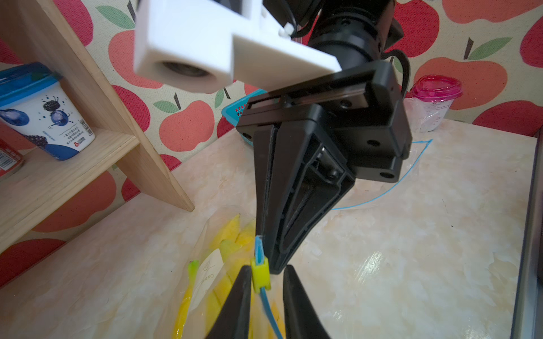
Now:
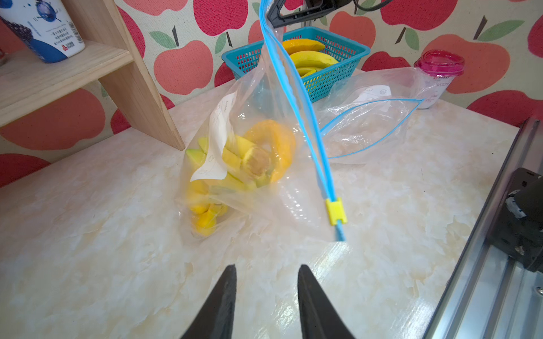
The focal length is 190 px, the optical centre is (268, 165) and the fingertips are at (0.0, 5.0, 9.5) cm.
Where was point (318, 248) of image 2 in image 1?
[348, 313]
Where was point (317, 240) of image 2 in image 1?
[345, 303]
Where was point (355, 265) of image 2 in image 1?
[394, 331]
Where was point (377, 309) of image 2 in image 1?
out of view
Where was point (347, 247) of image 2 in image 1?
[380, 309]
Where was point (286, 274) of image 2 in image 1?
out of view
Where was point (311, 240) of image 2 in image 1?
[338, 304]
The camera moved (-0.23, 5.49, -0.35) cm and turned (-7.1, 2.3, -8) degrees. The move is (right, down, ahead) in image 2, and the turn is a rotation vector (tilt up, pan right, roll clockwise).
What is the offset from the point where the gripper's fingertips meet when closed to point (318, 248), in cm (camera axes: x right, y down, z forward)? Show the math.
In image 1: (348, 313)
Lens distortion: small, but non-square pixels can throw off triangulation
Depth by eye ≈ 31.0 cm
Right of the camera ≈ 8.3 cm
Down from the camera ≈ 12.7 cm
From the fingertips = (right, down, depth) − fingertips = (8.3, 12.7, 31.0) − (0.0, 5.0, 9.5) = (8.3, 7.7, 21.5) cm
Between the fingers? no
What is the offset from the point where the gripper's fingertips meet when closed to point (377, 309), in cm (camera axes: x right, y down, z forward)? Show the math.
In image 1: out of view, so can't triangulate
Depth by eye ≈ 25.9 cm
Right of the camera ≈ 15.0 cm
Down from the camera ≈ 18.3 cm
From the fingertips = (right, down, depth) − fingertips = (15.0, 18.3, 25.9) − (0.0, 5.0, 9.5) = (15.0, 13.3, 16.4) cm
Between the fingers? no
